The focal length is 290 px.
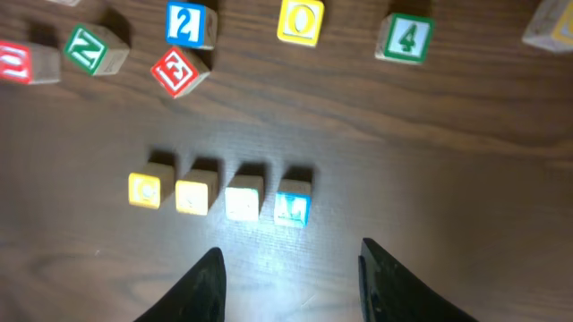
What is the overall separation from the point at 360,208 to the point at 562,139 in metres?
0.18

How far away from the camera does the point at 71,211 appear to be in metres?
0.32

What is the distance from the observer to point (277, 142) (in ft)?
0.89

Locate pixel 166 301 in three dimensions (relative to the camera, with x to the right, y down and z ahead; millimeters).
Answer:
(-25, 31, 63)

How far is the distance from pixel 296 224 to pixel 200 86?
15.2cm

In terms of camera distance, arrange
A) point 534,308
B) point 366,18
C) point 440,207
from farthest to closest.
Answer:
1. point 534,308
2. point 440,207
3. point 366,18

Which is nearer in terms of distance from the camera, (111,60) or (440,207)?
(111,60)

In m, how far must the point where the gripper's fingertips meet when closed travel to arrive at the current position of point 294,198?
0.16

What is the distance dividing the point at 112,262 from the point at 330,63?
1.072 ft

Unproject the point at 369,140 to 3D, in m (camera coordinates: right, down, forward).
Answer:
(0.077, -0.017, 0.262)

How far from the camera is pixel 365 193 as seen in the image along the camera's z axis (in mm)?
278

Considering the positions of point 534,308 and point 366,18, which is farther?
point 534,308

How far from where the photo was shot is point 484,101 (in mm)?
242

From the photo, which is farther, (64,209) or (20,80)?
(64,209)

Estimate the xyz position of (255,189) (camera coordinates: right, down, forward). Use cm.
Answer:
(-2.5, 2.6, 25.6)

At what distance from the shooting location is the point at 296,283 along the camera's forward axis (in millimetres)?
321

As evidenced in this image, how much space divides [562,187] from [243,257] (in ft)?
1.02

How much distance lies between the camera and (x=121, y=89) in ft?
0.88

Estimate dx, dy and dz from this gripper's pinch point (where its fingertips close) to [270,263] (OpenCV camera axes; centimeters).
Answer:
(-1.4, 7.8, 22.0)

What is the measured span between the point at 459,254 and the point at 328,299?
14.5 cm

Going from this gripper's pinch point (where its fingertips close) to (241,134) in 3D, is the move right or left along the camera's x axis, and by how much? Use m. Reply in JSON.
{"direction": "left", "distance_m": 0.039}

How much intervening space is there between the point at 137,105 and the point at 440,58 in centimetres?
27.0

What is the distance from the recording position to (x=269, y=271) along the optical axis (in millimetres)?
319

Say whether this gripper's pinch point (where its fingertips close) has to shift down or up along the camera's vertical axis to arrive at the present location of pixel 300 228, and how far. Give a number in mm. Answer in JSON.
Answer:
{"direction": "down", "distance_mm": 36}

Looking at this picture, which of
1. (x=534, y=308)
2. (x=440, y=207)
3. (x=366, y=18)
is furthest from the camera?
(x=534, y=308)

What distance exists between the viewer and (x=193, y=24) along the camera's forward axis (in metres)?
0.22

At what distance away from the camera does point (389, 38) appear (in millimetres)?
207
